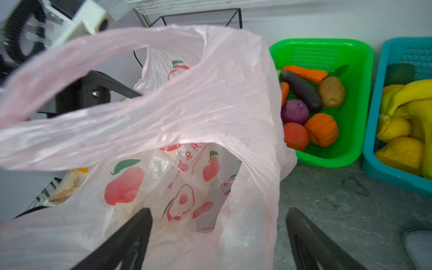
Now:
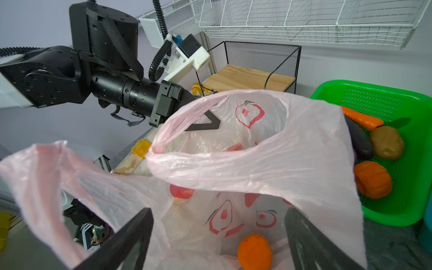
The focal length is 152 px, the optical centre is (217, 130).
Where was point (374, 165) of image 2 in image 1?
[323, 115]
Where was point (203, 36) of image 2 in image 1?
[141, 14]
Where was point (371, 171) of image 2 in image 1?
[320, 122]
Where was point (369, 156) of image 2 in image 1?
[318, 108]
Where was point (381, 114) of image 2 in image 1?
[325, 67]
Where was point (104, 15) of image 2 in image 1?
moved
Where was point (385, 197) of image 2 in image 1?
[334, 142]
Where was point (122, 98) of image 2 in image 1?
moved
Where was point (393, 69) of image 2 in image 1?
[329, 19]
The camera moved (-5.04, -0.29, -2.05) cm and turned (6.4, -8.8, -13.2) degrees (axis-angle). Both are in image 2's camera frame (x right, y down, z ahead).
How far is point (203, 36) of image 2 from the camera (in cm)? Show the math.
Match in image 1: (141, 14)
Lens distortion: small, but non-square pixels can throw off triangulation
Depth by eye ≈ 80.5 cm
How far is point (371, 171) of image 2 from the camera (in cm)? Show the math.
Match in image 1: (320, 122)
Lens distortion: small
Corrected for the turn = (320, 122) rotated by (-6.4, 8.8, 13.2) degrees = (356, 169)
Shift in x = 356 - 371 = -15 px
Pixels from centre = 356 - 217 = 139 px
Depth = (focal length * move right - pixels from centre * move ahead) / shift = (152 * (-5.04) - 139 * (-2.05)) / (-15) = (-766.08 - (-284.95)) / (-15) = -481.13 / (-15) = 32.1 cm
